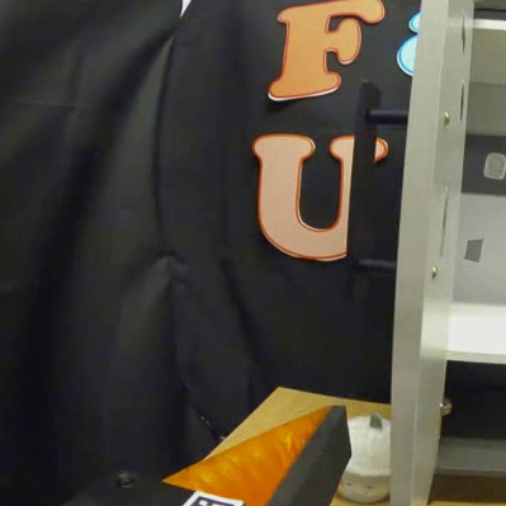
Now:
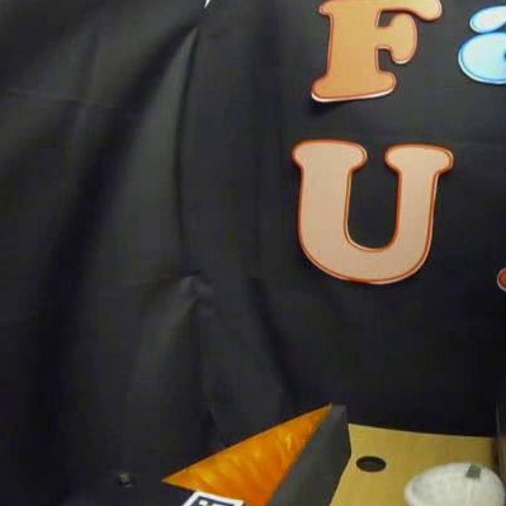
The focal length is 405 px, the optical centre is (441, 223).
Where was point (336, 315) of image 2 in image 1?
[293, 290]
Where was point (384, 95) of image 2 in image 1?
[331, 93]
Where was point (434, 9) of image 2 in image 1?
[377, 13]
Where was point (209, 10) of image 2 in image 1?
[184, 19]
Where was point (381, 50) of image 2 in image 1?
[329, 52]
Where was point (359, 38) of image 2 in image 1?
[311, 42]
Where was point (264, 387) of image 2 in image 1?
[234, 358]
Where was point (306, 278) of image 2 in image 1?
[266, 257]
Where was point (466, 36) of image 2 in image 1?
[404, 36]
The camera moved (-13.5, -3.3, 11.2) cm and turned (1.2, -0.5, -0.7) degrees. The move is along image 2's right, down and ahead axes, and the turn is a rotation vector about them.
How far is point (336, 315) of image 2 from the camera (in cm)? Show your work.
Same point in image 1: (293, 290)
Lens distortion: too large to triangulate
Depth by eye ≈ 78.3 cm
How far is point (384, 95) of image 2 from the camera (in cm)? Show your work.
Same point in image 1: (331, 93)
Lens distortion: too large to triangulate
Depth by eye ≈ 76.5 cm
